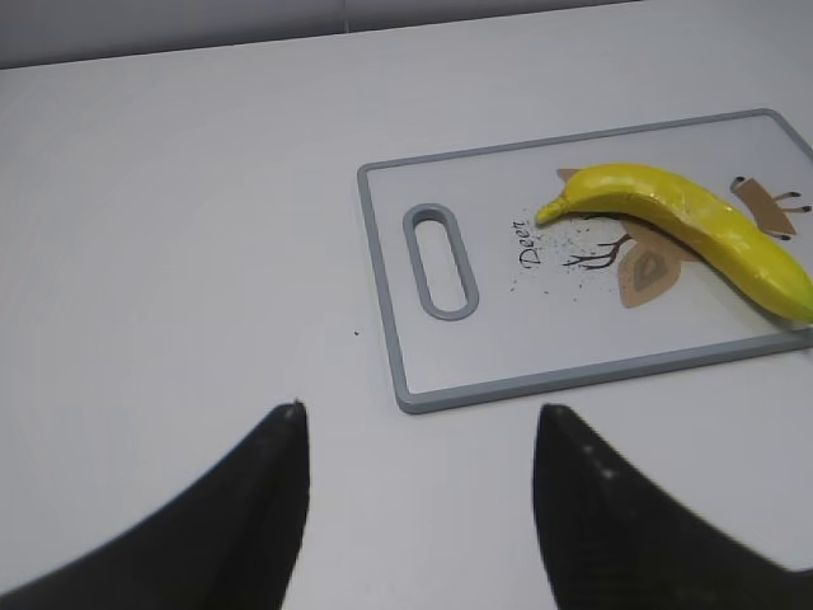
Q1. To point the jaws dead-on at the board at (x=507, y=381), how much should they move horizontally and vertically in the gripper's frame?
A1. Move the gripper 5.4 cm to the right and 10.6 cm down.

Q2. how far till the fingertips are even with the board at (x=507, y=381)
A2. 21.7 cm or so.

